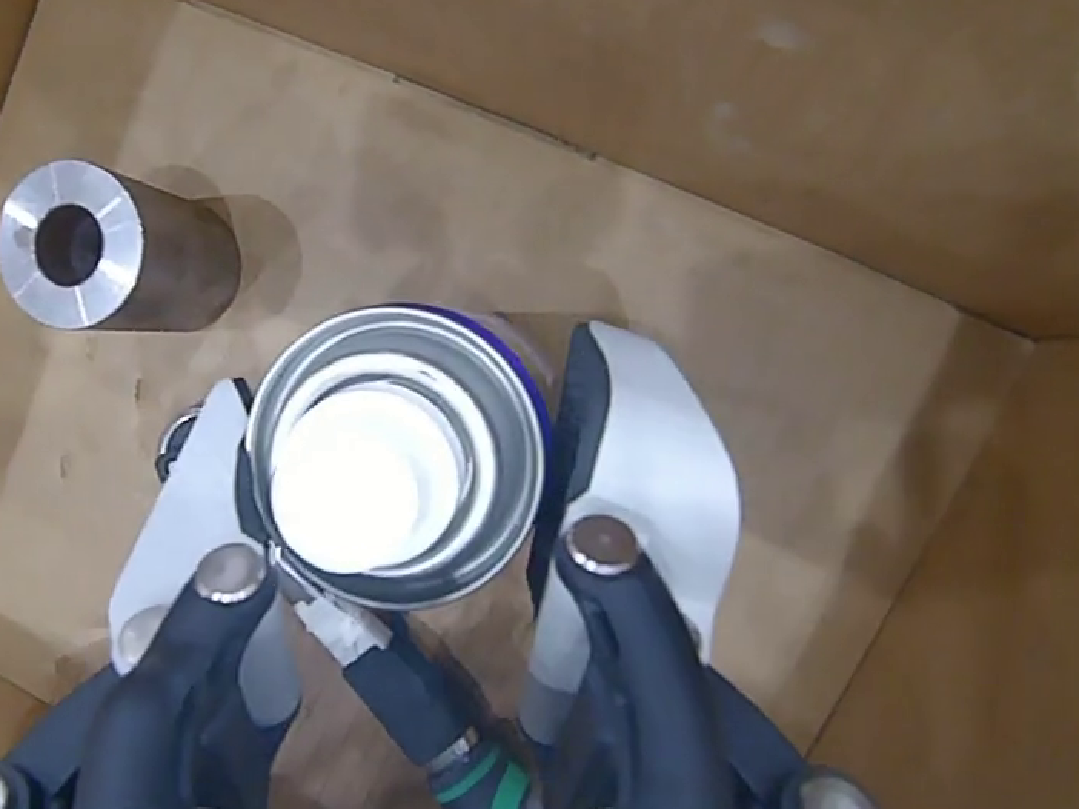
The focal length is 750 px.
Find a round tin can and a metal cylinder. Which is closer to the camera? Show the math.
Round tin can: pixel (394, 428), depth ≈ 9.7 cm
Metal cylinder: pixel (94, 248), depth ≈ 18.3 cm
Compare the depths: 9.7 < 18.3
Answer: round tin can
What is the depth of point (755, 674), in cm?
19.4
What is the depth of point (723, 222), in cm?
18.9
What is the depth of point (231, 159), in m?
0.21
